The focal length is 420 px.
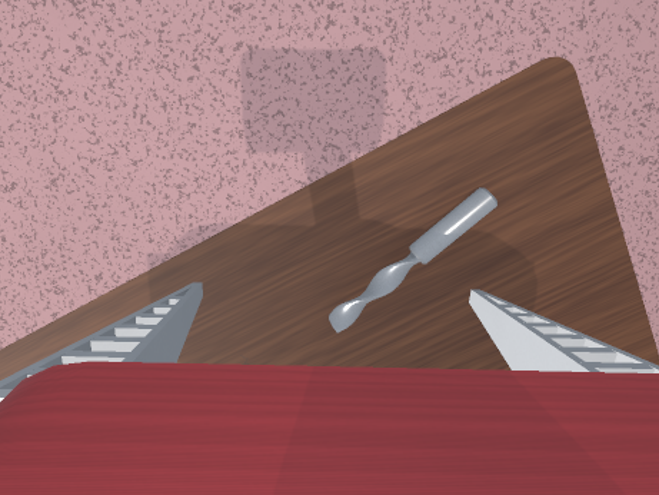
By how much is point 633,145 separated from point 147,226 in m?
0.23

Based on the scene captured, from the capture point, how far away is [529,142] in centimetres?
19.3

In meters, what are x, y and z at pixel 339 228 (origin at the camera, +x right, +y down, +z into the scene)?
(0.004, -0.009, 0.199)

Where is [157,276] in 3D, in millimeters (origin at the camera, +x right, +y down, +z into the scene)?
(-83, 14, 199)

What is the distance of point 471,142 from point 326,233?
7.6 centimetres

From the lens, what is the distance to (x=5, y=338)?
0.20 meters

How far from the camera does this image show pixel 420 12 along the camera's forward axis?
6.83 inches

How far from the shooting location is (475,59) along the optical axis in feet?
0.59

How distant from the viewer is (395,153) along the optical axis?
0.623 ft

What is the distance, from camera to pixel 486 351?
0.23m

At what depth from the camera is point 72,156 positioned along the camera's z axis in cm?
17.9

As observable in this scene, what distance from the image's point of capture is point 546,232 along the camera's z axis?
20.8cm

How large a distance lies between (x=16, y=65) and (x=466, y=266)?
0.712 ft

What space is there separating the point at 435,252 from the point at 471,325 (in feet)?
0.17

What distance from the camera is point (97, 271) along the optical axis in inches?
7.72

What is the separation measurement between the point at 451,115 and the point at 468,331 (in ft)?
0.35

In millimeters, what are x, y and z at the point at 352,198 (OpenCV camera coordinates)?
(10, -23, 195)

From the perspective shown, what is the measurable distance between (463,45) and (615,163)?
3.55 inches
